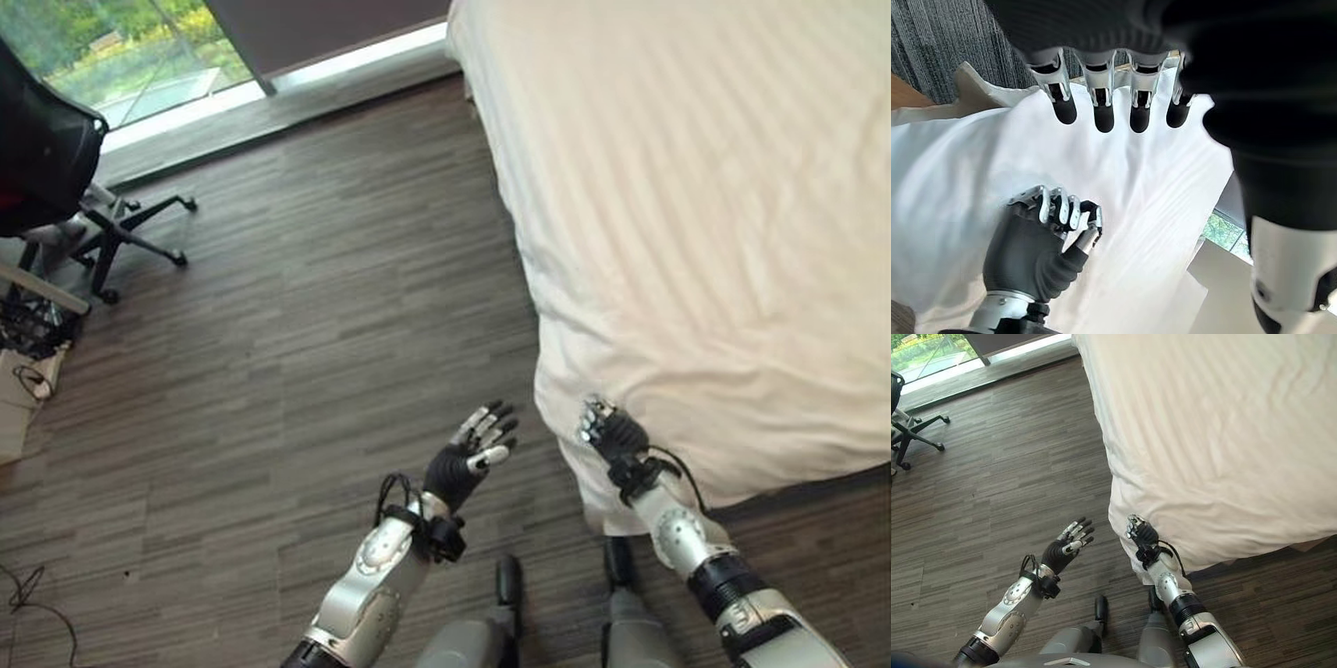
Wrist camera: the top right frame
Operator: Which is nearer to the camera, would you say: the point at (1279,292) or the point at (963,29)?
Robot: The point at (1279,292).
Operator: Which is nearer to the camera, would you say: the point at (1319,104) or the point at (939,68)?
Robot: The point at (1319,104).
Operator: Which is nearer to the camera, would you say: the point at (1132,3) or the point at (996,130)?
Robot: The point at (1132,3).
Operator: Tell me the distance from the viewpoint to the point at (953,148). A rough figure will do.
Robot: 29 cm.
